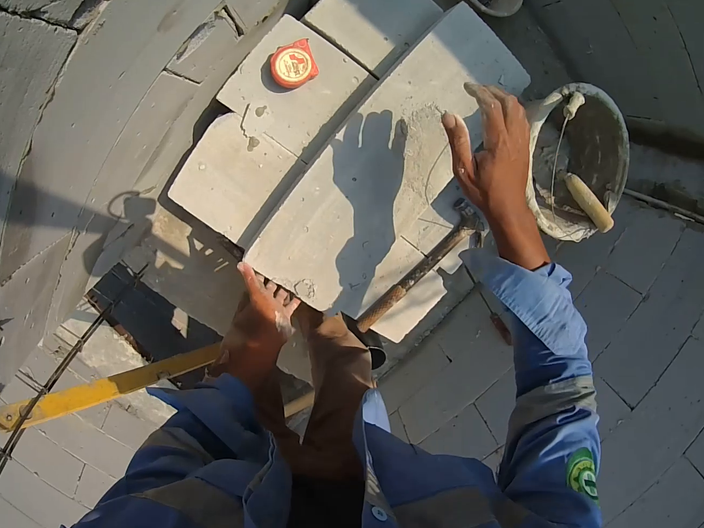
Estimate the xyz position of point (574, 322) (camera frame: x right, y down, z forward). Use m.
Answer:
(0.241, 0.066, 0.298)

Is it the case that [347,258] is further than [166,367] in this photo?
No

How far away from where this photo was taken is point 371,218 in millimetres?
549

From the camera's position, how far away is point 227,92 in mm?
491

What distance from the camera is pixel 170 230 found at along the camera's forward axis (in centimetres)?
97.7

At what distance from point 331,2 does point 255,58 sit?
17.0cm

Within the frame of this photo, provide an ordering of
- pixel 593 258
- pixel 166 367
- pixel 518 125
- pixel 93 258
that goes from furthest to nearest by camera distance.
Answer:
pixel 593 258 → pixel 166 367 → pixel 93 258 → pixel 518 125

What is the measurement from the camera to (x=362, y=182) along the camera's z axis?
52.4 cm

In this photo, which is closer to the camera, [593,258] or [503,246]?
[503,246]

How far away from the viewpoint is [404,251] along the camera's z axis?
2.187ft

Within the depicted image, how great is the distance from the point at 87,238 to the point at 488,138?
63.7cm

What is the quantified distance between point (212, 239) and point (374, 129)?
2.461ft

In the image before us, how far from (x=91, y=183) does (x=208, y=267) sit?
731mm

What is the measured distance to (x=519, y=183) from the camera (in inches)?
12.72

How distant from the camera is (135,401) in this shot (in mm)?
1079

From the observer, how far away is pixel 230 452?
1.161ft

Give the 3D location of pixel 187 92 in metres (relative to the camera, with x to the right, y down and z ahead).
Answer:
(-0.295, -0.302, 0.478)

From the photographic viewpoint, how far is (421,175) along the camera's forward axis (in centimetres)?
53.4

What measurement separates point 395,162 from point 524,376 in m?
0.373

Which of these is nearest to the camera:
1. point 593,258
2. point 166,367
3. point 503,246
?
point 503,246

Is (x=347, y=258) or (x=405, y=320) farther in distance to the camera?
(x=405, y=320)

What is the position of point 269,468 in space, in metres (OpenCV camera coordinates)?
(-0.073, 0.181, 0.246)

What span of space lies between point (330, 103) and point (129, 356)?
44.07 inches
